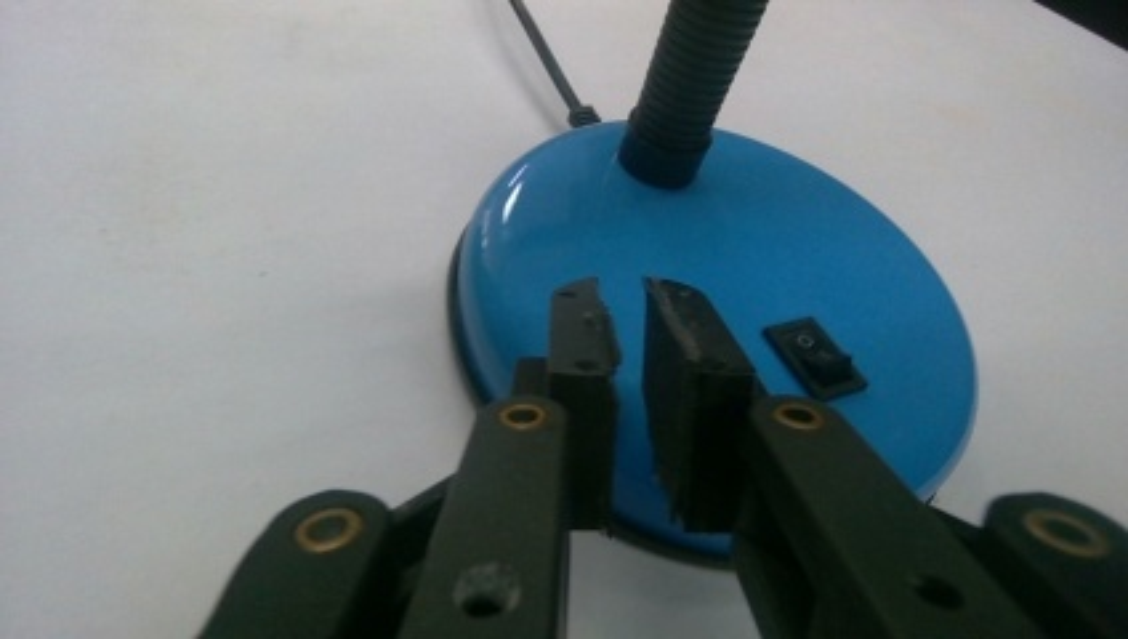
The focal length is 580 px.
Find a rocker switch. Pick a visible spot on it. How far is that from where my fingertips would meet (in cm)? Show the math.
Where the fingertips would meet: at (615, 330), depth: about 11.2 cm
Rocker switch: at (815, 355), depth: about 12.6 cm
Forward = object depth - fingertip depth = 12.6 - 11.2 = 1.4 cm
Right of the fingertips: about 4.5 cm
Down from the fingertips: about 0.6 cm
Distance = sqrt(forward^2 + right^2 + down^2) = sqrt(1.4^2 + 4.5^2 + 0.6^2) = 4.8 cm
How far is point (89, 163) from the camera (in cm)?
16.4
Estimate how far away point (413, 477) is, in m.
0.12
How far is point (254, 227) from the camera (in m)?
0.16
